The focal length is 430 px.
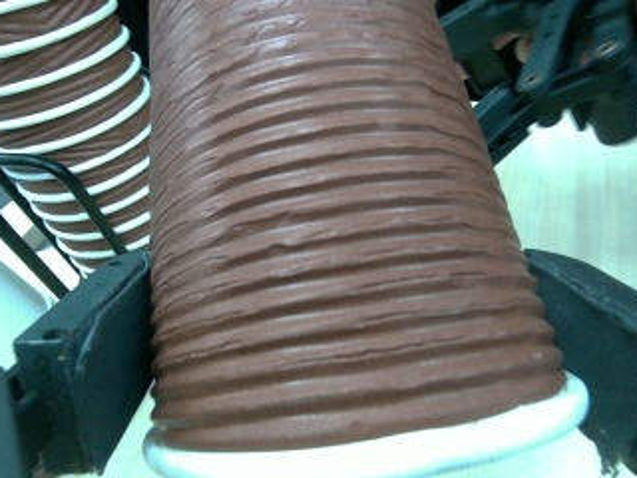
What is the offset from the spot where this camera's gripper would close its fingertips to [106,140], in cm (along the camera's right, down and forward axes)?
(-10.9, -5.5, 9.2)

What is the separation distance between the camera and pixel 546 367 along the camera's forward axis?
0.209 ft

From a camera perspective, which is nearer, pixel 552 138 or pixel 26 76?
pixel 26 76

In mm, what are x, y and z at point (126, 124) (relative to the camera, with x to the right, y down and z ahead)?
(-96, -57, 211)

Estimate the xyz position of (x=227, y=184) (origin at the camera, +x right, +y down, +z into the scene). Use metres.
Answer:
(-0.014, -0.008, 0.065)

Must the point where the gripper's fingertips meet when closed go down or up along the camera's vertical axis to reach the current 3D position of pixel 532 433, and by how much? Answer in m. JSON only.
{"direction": "down", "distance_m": 0.017}

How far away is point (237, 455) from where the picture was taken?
54mm

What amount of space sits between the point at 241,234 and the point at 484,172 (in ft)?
0.14

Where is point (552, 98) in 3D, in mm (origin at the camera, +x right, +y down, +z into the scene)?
(89, -54, 167)

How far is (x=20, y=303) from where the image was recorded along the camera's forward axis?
197 mm

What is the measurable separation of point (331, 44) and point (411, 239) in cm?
3.4

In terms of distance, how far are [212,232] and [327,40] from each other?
0.04m

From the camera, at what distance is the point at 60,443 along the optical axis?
6.4 cm

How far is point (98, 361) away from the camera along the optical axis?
6.7 centimetres

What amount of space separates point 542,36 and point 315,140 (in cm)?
15.9

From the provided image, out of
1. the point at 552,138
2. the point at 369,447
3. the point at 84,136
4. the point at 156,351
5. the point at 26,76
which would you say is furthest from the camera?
the point at 552,138

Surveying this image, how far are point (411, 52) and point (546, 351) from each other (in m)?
0.05

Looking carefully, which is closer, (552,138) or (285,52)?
(285,52)

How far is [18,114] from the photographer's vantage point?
0.602ft

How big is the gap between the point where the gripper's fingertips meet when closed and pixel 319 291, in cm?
5.7

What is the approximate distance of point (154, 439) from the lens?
68mm

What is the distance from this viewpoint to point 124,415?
75 millimetres

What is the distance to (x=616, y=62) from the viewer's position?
0.514ft

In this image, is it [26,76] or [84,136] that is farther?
[84,136]

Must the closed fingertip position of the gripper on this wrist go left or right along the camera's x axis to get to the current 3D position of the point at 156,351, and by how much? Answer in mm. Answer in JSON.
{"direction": "left", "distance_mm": 34}

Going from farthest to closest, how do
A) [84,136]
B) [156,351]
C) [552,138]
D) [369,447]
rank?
[552,138], [84,136], [156,351], [369,447]

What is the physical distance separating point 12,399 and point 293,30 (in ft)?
0.22
